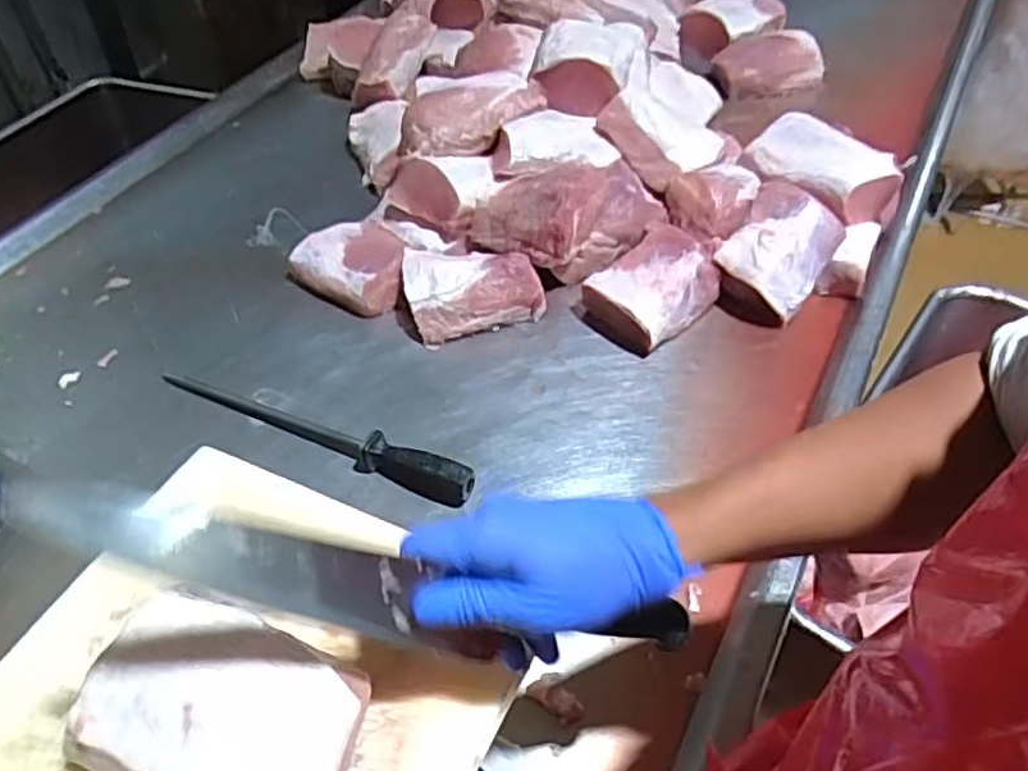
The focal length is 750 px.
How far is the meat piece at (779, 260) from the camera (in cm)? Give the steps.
Edges: (815, 198), (736, 312)
True size across the view ≈ 16.6 cm
Apparent size = √((815 − 736)² + (312 − 198)²) = 139 px
Depth = focal length × true size ÷ apparent size = 750 × 16.6 ÷ 139 = 89.6 cm
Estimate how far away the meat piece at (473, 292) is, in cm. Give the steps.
Edges: (403, 298), (546, 298)
True size across the view ≈ 17.7 cm
Apparent size = 546 − 403 = 143 px
Depth = focal length × true size ÷ apparent size = 750 × 17.7 ÷ 143 = 92.8 cm
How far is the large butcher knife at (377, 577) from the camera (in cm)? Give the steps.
Edges: (0, 503), (678, 642)
True size across the view ≈ 35.9 cm
Apparent size = √((678 − 0)² + (642 − 503)²) = 692 px
Depth = focal length × true size ÷ apparent size = 750 × 35.9 ÷ 692 = 38.9 cm
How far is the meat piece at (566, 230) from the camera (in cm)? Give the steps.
Edges: (471, 219), (665, 219)
True size across the view ≈ 24.2 cm
Apparent size = 665 − 471 = 194 px
Depth = focal length × true size ÷ apparent size = 750 × 24.2 ÷ 194 = 93.6 cm
